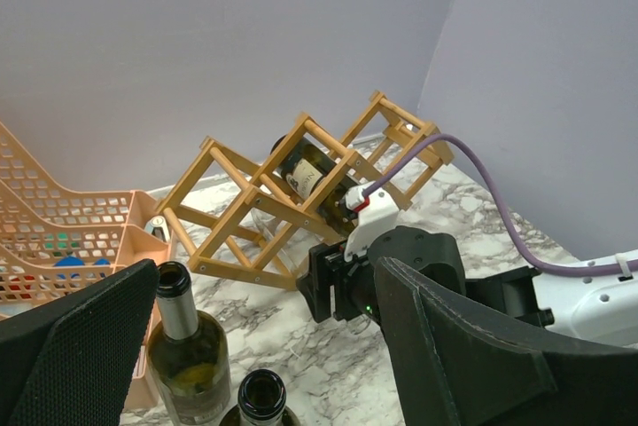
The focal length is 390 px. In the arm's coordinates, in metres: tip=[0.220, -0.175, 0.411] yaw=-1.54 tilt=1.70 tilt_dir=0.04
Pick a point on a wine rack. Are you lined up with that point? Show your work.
Wine rack: at (266, 194)
Going straight down, the gripper lands at: (259, 393)
Offset right in the image: about -0.001 m
Offset up in the image: about 0.243 m
Image right, in the arm's axes = (cos(yaw), sin(yaw)) = (cos(-1.54), sin(-1.54)) = (0.031, -1.000)
Image up, in the arm's axes = (-sin(yaw), cos(yaw)) = (1.000, 0.031)
Move = offset right * image right + offset up * image up = -0.001 * (0.031, -1.000) + 0.243 * (1.000, 0.031) = (0.243, 0.009) m
New position = tip + move = (0.220, -0.175) + (0.243, 0.009) = (0.463, -0.166) m
Distance to move = sqrt(0.243^2 + 0.009^2) = 0.243 m
Lined up (within 0.02 m)? 0.243 >= 0.02, so no
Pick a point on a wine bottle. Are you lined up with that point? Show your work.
Wine bottle: at (305, 168)
Going straight down, the gripper lands at: (259, 393)
Offset right in the image: about 0.055 m
Offset up in the image: about 0.371 m
Image right, in the arm's axes = (cos(yaw), sin(yaw)) = (cos(-1.54), sin(-1.54)) = (0.031, -1.000)
Image up, in the arm's axes = (-sin(yaw), cos(yaw)) = (1.000, 0.031)
Move = offset right * image right + offset up * image up = 0.055 * (0.031, -1.000) + 0.371 * (1.000, 0.031) = (0.373, -0.043) m
New position = tip + move = (0.220, -0.175) + (0.373, -0.043) = (0.593, -0.218) m
Distance to move = sqrt(0.373^2 + (-0.043)^2) = 0.375 m
Lined up (within 0.02 m)? 0.375 >= 0.02, so no
